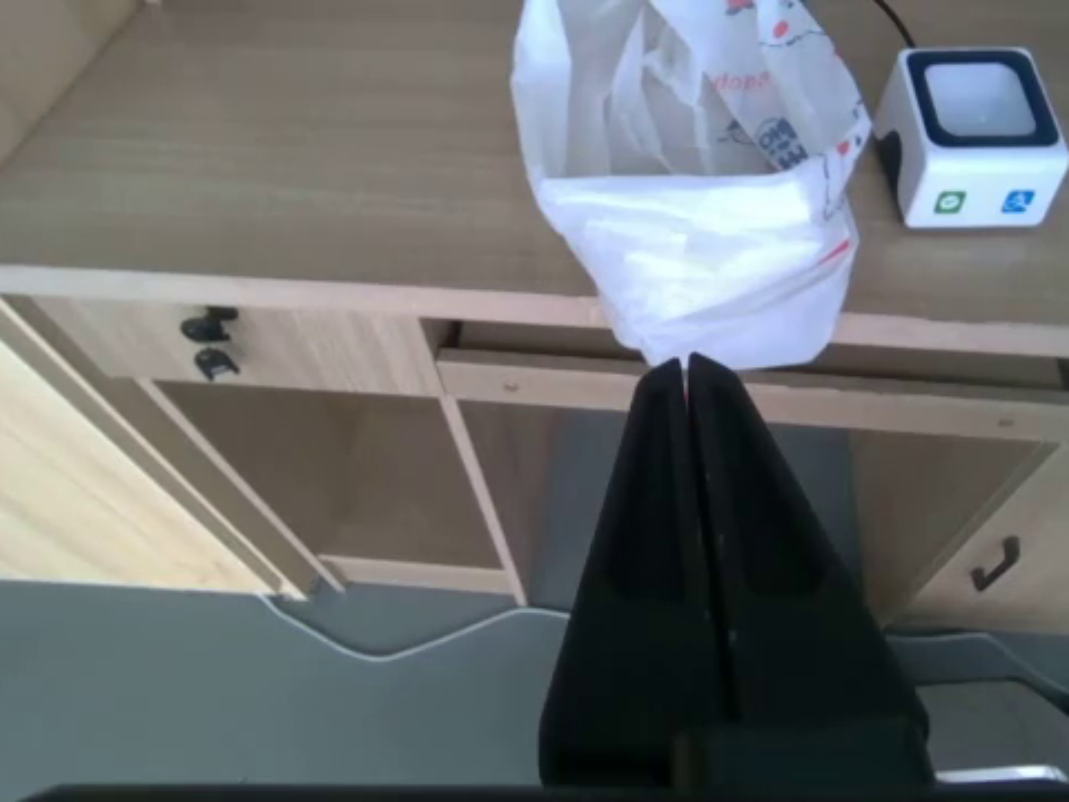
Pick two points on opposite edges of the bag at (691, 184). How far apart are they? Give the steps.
Real span ≈ 16.4 cm
Endpoints: (531, 184), (847, 184)
Span in pixels = 847 - 531 = 316 px
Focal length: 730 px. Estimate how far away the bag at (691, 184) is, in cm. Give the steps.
Distance from the camera = focal length · real span / span in pixels = 730 · 16.4 / 316 = 37.9 cm
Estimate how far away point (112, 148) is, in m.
0.512
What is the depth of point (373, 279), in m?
0.445
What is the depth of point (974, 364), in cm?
51.6
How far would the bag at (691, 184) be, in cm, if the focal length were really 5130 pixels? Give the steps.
Distance from the camera = focal length · real span / span in pixels = 5130 · 16.4 / 316 = 266.2 cm
